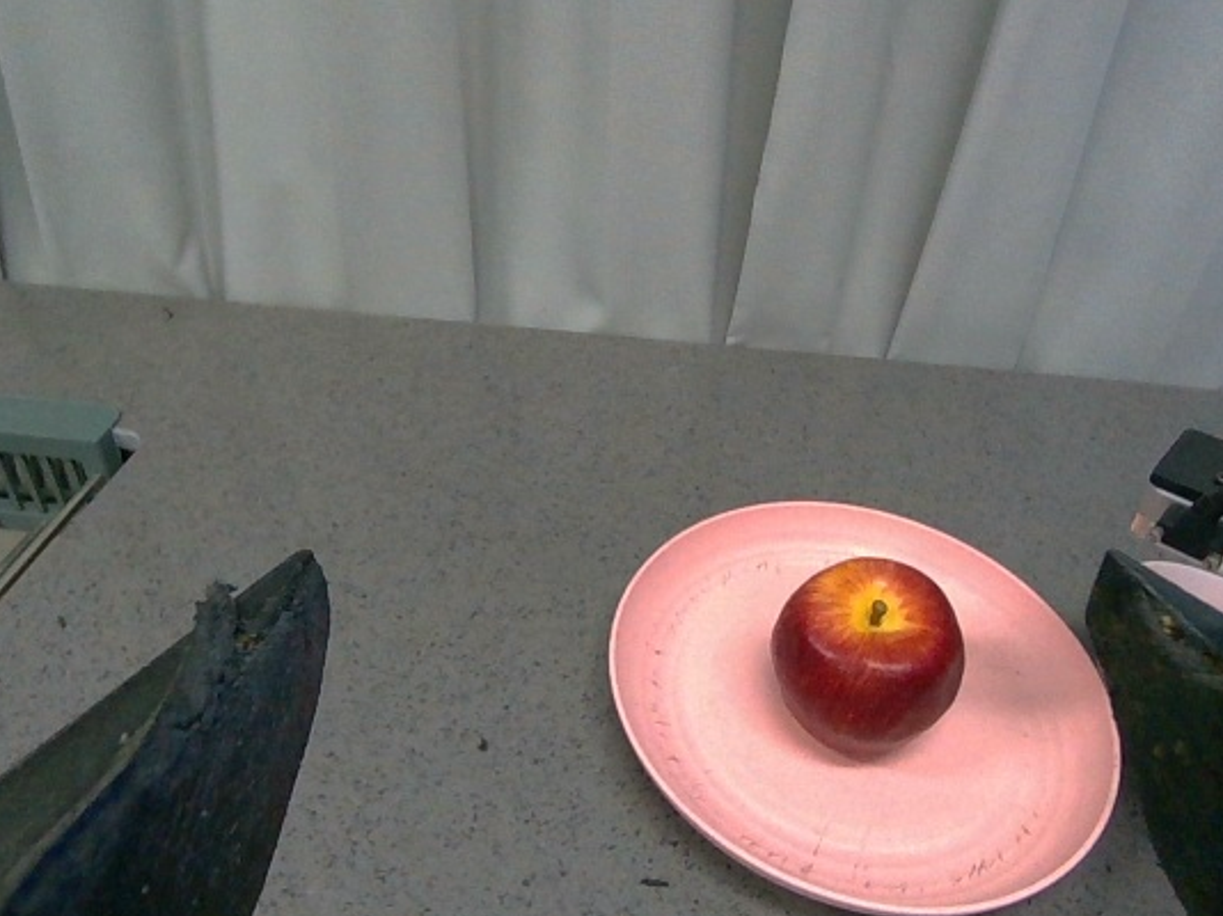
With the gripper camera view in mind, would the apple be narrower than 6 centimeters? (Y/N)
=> N
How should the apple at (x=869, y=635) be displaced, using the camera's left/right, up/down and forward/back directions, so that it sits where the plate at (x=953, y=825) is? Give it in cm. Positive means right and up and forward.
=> [3.7, -8.1, 0.4]
